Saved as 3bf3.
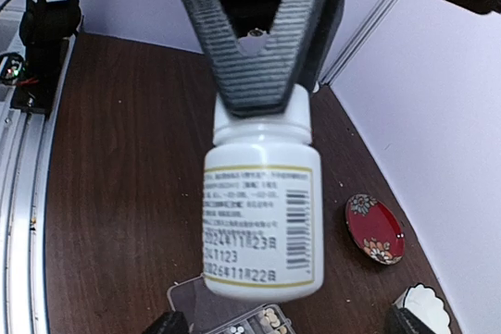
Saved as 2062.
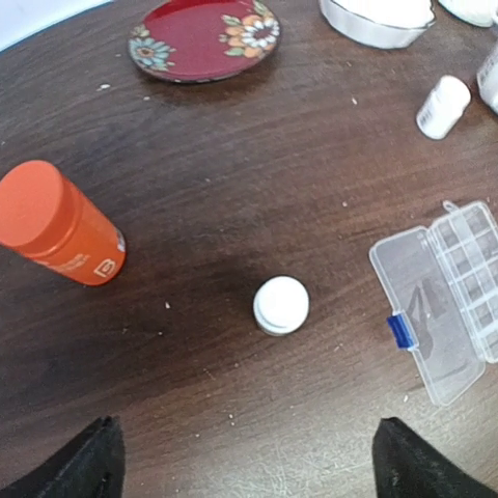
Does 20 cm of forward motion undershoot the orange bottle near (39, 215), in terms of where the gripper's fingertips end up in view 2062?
Nope.
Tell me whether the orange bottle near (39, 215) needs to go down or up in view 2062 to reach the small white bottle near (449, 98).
Up.
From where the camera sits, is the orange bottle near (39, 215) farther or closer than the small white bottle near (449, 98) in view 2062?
Closer.
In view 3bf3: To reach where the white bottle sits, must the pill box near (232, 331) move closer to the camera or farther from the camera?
Closer.
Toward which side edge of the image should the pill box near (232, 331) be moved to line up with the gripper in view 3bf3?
Right.
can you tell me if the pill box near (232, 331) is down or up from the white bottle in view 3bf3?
Down.
